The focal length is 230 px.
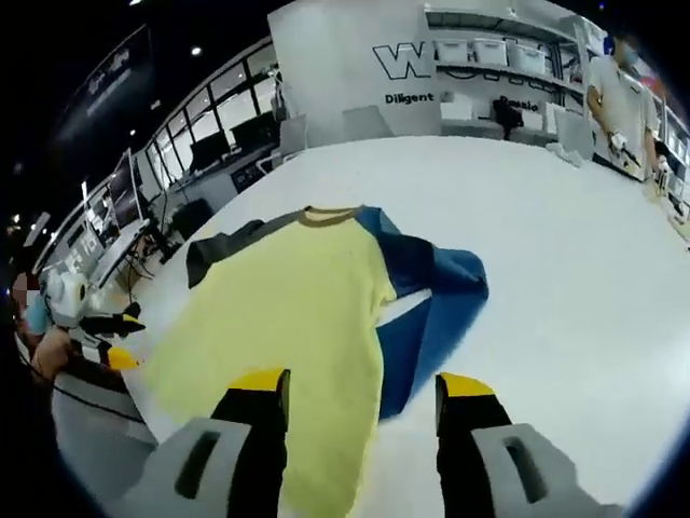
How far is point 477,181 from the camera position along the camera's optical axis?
1.445 feet

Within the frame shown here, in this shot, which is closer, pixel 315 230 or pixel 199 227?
pixel 315 230

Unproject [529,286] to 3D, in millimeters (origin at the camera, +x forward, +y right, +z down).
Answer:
(216, 207, 20)

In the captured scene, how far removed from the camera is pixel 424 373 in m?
0.18

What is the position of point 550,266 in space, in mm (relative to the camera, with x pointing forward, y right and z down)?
(228, 263, -5)

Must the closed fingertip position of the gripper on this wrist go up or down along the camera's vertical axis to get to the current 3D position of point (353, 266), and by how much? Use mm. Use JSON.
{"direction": "up", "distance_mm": 60}

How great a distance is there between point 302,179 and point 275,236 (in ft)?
1.10

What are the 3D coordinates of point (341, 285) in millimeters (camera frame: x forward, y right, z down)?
(277, -20, 19)

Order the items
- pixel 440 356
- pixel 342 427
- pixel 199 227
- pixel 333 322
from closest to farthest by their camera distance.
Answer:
pixel 342 427 < pixel 440 356 < pixel 333 322 < pixel 199 227

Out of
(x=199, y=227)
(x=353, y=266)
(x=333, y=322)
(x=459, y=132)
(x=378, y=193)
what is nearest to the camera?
(x=333, y=322)

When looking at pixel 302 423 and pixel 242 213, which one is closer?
pixel 302 423

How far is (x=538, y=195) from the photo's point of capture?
0.36 m

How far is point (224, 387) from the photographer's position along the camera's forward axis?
0.643 ft

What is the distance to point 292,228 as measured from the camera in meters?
0.42

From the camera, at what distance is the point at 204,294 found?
0.33 metres

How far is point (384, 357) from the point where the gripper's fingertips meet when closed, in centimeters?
7.7

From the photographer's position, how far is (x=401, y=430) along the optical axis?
0.486 ft

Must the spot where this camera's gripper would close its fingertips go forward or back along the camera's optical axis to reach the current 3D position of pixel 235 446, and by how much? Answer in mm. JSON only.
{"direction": "back", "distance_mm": 85}

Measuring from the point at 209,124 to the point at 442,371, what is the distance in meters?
4.74

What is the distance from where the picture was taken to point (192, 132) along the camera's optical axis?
298.3 cm

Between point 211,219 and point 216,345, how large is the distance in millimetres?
562

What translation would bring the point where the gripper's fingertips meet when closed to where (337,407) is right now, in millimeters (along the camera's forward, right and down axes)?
(42, -28, 63)

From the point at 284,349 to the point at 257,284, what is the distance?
0.13 metres

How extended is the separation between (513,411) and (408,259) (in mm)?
202

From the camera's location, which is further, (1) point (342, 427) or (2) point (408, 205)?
(2) point (408, 205)

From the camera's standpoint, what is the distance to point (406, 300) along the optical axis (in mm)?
248

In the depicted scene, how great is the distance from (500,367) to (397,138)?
0.99m
